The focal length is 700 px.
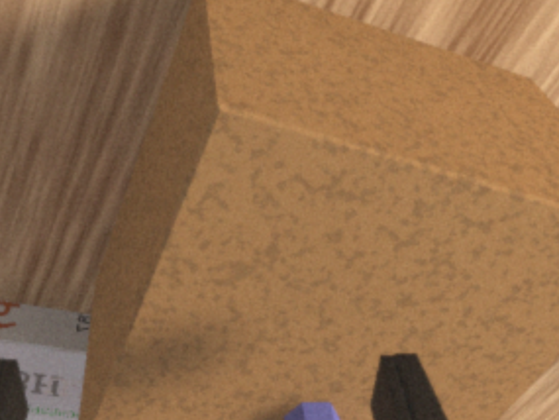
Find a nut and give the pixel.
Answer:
[312,419]

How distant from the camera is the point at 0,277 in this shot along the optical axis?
9.59 inches

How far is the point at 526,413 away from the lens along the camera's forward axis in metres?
0.326

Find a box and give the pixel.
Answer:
[338,250]

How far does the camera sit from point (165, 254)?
14.7 centimetres

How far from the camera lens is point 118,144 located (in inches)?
8.56

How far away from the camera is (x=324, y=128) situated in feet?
0.451

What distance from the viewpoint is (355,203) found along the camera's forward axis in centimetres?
14.5
